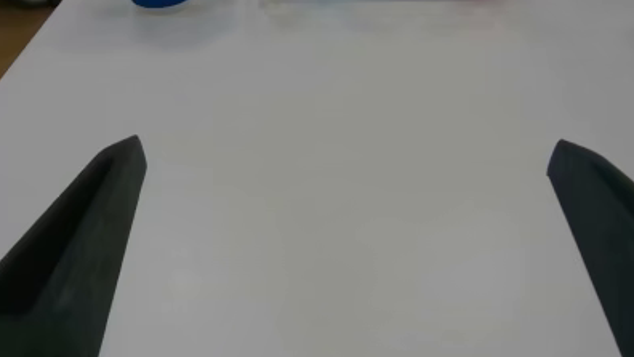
> At what distance from the camera does the surface at (87, 140) appear? Use cm. Round it. Tell me briefly.
Depth: 35cm.
> At what distance from the camera does the surface at (213, 247) appear? Use cm. Round it. Tell me briefly.
Depth: 28cm.
> At what distance from the camera does the surface at (23, 178) appear? Use cm. Round it. Tell me briefly.
Depth: 32cm.
> At what distance from the camera does the surface at (517, 39) appear? Use cm. Round it. Tell me briefly.
Depth: 45cm.
